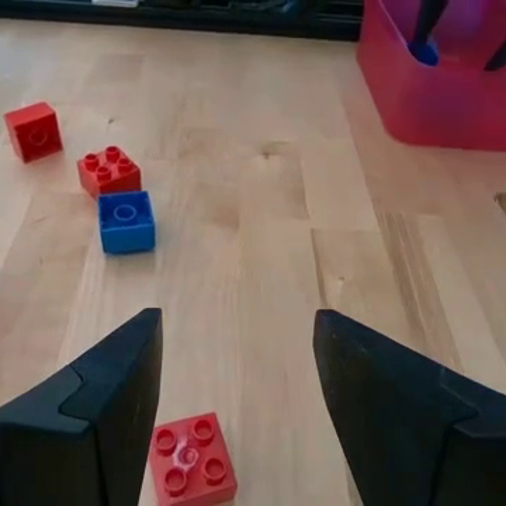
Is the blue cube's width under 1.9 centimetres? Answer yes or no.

No

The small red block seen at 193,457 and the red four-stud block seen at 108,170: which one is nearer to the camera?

The small red block

